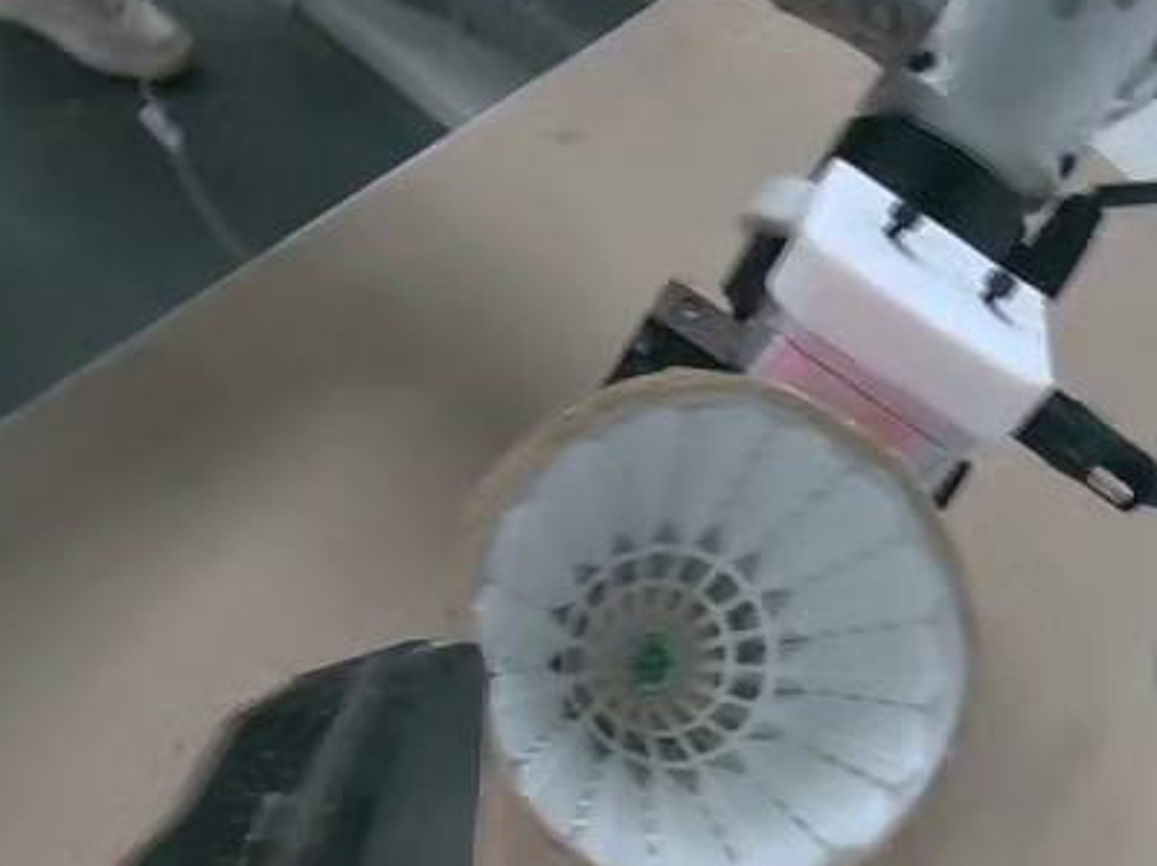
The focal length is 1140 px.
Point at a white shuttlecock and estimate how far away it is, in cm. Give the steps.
Location: (710, 640)
Edge pixels: (478, 640), (966, 640)
Span in the image = 966 - 478 = 488 px
Physical span ≈ 6.7 cm
Distance = focal length · physical span / span in the image = 1140 · 6.7 / 488 = 15.7 cm
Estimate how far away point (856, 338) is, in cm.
18.3
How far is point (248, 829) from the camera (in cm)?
6.4
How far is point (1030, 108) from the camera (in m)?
0.23
